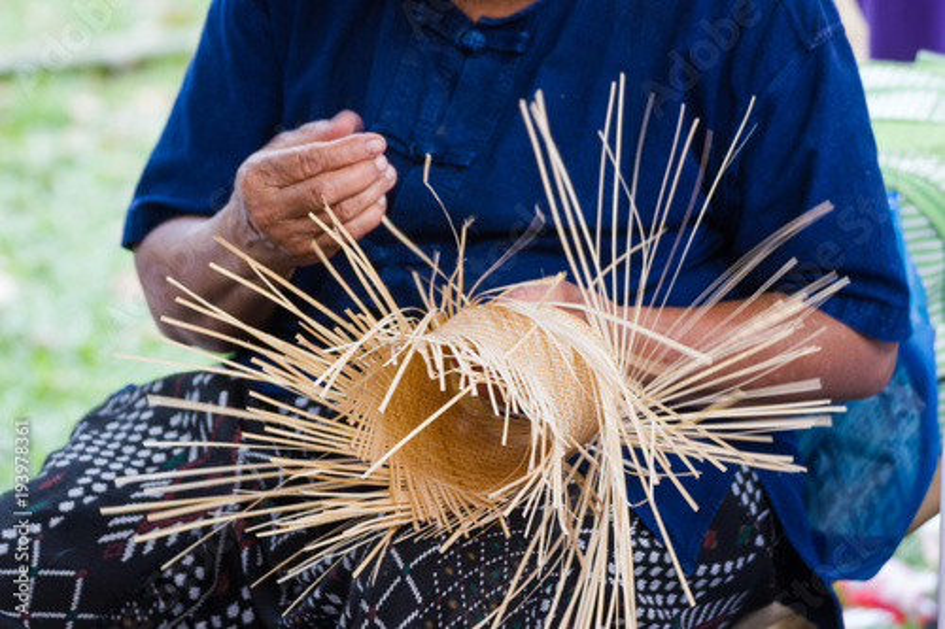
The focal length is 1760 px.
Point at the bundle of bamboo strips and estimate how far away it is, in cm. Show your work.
Location: (511, 399)
Opposite edges: (131, 478), (811, 348)
Size in the image = sqrt((811 - 131)**2 + (478 - 348)**2) = 692 px
Actual size ~ 43.0 cm
Distance = focal length * actual size / size in the image = 1760 * 43.0 / 692 = 109.4 cm
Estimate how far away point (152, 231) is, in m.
1.323
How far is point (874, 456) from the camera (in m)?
1.273
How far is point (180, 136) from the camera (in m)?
1.318
